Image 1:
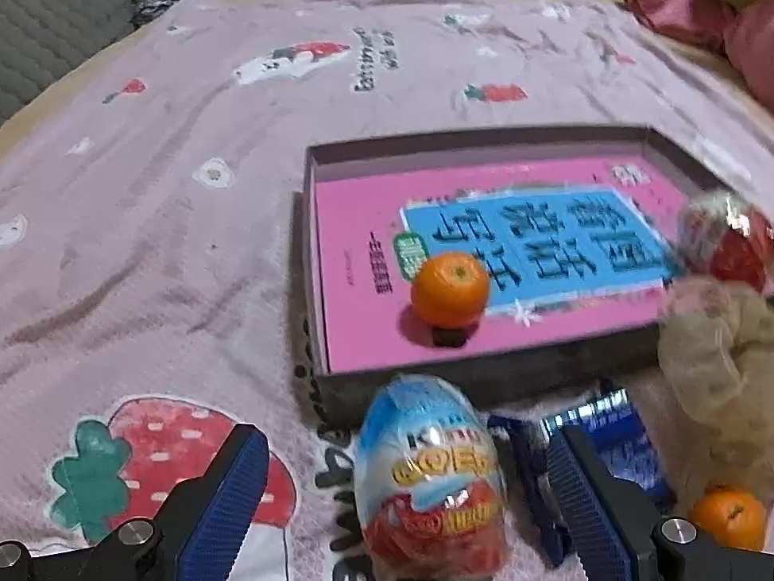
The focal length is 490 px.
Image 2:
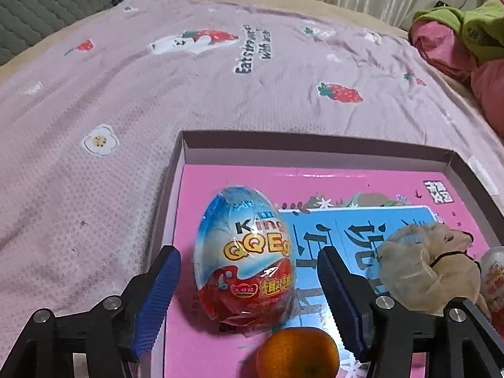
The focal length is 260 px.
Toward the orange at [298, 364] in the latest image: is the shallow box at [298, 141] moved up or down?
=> down
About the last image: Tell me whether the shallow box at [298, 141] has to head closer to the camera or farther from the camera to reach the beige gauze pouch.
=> closer
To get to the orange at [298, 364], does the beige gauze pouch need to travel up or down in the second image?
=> down
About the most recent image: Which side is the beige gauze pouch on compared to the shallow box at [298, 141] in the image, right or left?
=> right
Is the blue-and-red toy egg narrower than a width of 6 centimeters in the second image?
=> Yes
